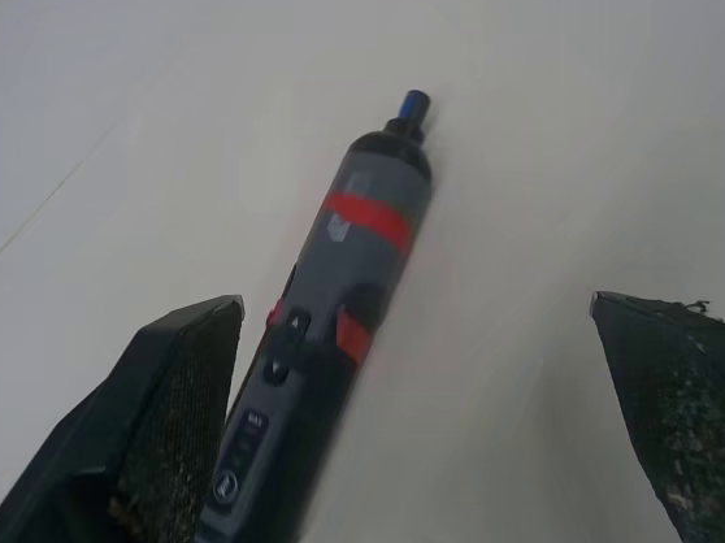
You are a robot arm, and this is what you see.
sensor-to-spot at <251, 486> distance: 14.2 cm.
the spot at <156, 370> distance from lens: 6.8 cm.
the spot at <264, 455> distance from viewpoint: 14.4 cm.
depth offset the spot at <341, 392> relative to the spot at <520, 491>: 3.3 cm.
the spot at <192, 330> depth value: 7.9 cm.
